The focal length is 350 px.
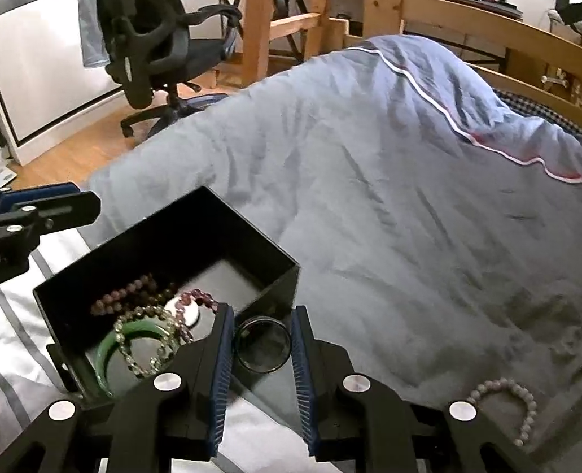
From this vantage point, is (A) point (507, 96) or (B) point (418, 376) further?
(A) point (507, 96)

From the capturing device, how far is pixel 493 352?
0.248 metres

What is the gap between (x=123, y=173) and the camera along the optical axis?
34.0 centimetres

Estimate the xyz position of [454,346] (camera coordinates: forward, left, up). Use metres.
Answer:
(0.258, -0.137, -0.090)

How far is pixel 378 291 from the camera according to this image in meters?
0.301

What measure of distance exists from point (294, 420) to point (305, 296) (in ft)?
0.367

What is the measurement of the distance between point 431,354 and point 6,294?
368mm

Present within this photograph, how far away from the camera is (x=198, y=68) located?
131.5cm

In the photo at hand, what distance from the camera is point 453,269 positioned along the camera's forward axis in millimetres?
313

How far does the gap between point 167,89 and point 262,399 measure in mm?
1550

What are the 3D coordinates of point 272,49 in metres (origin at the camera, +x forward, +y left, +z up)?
(2.168, 0.110, 1.290)

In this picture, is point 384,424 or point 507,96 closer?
point 384,424

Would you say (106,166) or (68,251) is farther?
(106,166)

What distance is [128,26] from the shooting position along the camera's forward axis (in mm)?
1076

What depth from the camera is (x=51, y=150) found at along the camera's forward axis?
1.588 m

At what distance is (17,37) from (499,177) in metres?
2.075

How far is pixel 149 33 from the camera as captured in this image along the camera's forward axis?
110.2cm

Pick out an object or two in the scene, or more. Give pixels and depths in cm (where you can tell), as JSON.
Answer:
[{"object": "open black box", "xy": [162, 218], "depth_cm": 27.7}, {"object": "green bangle", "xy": [106, 354]}, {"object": "dark ring", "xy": [261, 367]}, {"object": "yellowish bead bracelet", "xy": [145, 357]}, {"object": "pale bead bracelet", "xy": [524, 405]}]
